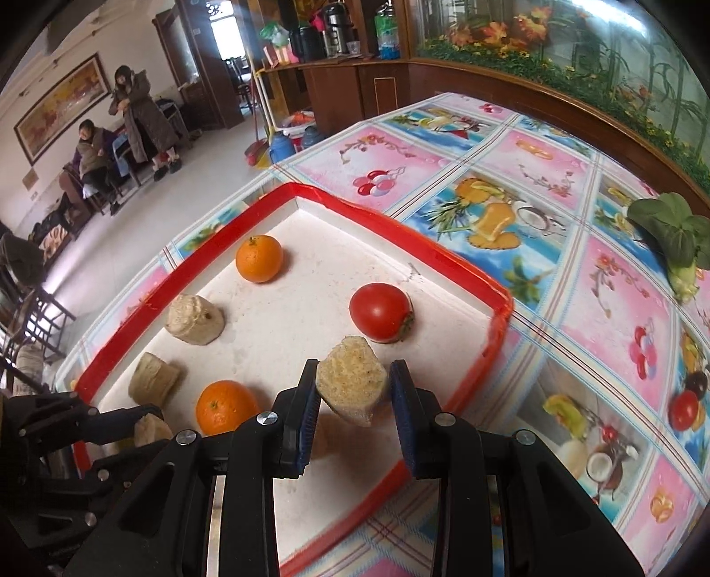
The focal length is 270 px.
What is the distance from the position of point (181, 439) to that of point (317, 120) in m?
1.738

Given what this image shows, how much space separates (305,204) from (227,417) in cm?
17.9

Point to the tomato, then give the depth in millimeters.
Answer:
[379,312], 137 millimeters

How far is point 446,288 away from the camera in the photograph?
0.544 feet

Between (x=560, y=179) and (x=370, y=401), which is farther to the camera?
(x=560, y=179)

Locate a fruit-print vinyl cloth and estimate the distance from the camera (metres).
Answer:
[483,186], 0.228 metres

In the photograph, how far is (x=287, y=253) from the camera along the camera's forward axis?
20.6cm

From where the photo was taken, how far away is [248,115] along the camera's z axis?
295.1 centimetres

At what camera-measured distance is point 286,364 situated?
0.512 feet

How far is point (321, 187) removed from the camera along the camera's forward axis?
251 millimetres

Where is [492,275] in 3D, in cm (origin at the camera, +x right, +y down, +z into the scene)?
(9.7, -1.4, 17.3)

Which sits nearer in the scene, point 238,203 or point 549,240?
point 549,240

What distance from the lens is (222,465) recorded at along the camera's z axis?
63 mm

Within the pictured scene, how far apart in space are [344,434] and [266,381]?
0.056 m

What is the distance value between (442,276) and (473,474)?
126mm

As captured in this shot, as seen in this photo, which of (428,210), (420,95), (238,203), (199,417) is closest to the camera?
(199,417)

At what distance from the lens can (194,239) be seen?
228 millimetres

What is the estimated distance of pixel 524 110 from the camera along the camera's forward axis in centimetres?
70.6

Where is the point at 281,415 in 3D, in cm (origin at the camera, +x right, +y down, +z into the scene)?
(-2.3, 3.8, 8.0)
